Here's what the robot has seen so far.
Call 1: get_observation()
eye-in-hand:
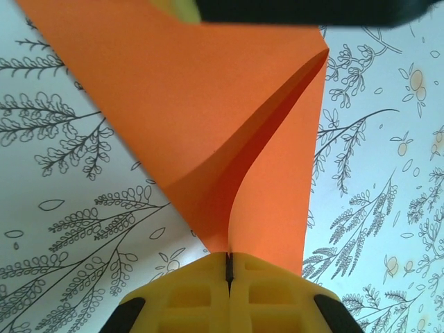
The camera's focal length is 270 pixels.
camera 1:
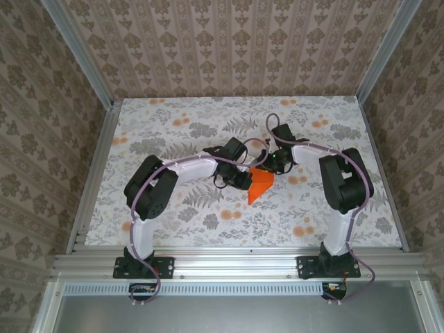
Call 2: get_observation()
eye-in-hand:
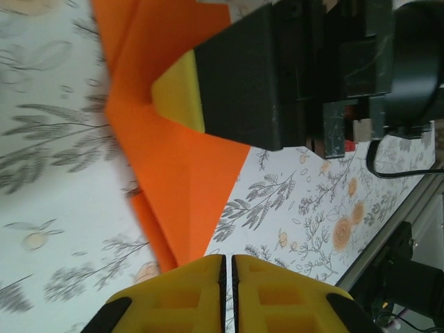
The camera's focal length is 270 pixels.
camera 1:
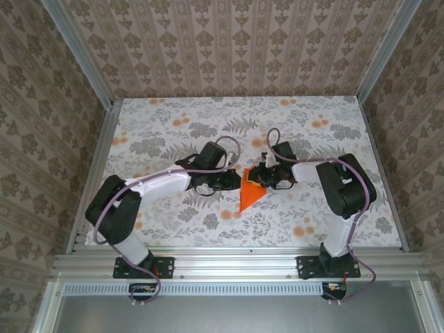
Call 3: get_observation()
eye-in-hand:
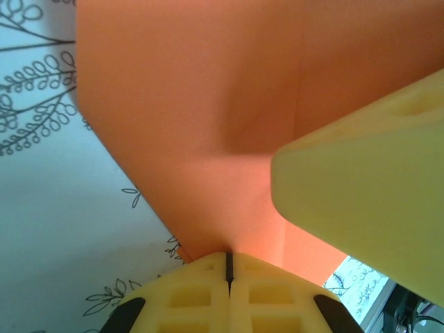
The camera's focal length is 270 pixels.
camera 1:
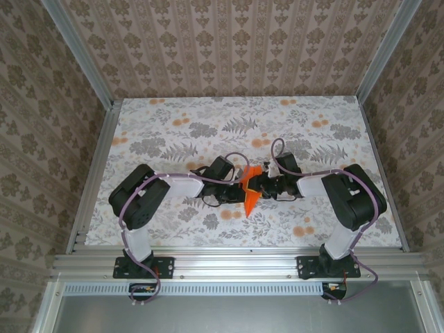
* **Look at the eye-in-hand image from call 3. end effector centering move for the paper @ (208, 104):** 6 mm left and 54 mm up
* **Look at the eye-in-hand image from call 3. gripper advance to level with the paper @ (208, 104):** 6 mm
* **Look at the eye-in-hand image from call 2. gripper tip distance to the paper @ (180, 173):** 87 mm
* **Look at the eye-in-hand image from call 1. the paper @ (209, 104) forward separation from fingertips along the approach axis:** 25 mm
